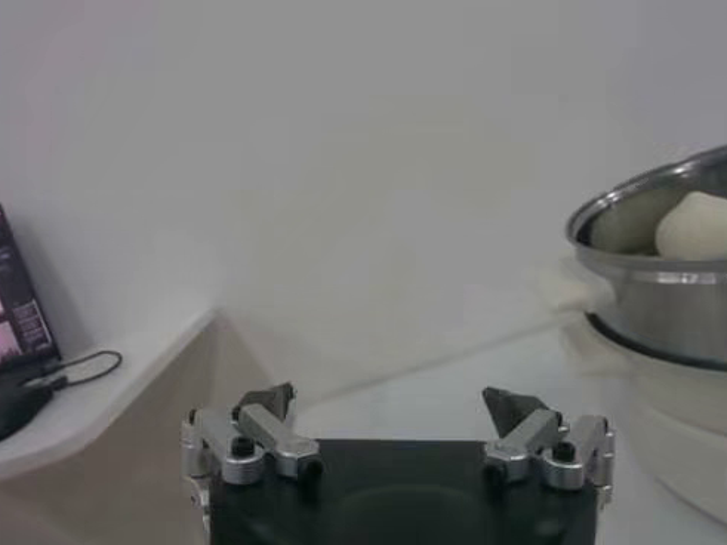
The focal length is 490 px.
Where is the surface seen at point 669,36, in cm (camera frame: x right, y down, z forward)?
(39.6, -30.5, 61.8)

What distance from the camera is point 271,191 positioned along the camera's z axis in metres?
0.720

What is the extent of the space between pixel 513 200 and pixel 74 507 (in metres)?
0.912

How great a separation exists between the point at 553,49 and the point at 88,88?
2.151ft

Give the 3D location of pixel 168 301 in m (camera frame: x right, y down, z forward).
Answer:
(-0.309, 0.046, 0.773)

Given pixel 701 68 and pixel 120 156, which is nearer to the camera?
pixel 701 68

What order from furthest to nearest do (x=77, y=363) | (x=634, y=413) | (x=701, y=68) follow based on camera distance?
(x=77, y=363), (x=701, y=68), (x=634, y=413)

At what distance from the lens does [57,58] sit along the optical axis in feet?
2.305

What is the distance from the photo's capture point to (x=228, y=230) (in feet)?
2.426

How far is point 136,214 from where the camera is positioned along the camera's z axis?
746 millimetres

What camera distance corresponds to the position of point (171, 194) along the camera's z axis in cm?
73.5

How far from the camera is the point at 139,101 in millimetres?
707

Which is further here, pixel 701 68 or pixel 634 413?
pixel 701 68

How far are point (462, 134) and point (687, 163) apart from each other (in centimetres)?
29.4

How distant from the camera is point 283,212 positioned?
0.725 m

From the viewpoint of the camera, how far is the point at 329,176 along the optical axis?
0.708 metres

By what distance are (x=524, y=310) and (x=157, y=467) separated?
66.7cm

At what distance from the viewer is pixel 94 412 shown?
1.579 feet

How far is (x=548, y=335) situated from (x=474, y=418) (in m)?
0.194

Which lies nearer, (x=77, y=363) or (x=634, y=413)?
(x=634, y=413)

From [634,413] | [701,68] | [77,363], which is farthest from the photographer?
[77,363]

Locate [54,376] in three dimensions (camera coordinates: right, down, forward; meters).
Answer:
(-0.415, 0.140, 0.653)

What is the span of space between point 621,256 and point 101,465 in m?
0.886
